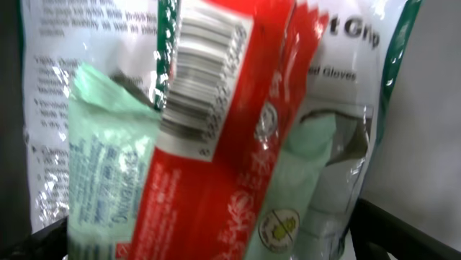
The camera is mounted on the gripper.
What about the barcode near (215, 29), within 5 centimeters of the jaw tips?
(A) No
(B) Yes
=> A
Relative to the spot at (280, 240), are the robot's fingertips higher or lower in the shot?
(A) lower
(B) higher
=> B
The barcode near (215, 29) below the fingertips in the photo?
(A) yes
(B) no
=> B
